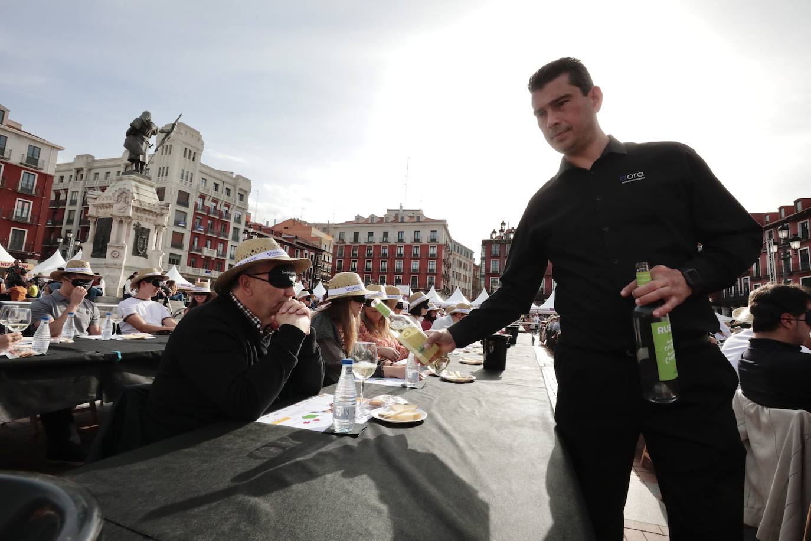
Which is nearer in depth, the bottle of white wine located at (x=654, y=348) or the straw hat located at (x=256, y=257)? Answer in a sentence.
I'd say the bottle of white wine.
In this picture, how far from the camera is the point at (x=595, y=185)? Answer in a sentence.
The camera is 1.24 m from the point at (x=595, y=185).
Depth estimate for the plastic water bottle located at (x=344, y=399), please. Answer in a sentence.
Its depth is about 1.19 m.
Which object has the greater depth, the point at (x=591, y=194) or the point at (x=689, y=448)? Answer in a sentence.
The point at (x=591, y=194) sits farther back.
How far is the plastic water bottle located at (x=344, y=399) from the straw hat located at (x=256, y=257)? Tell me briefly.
About 0.59 m apart.
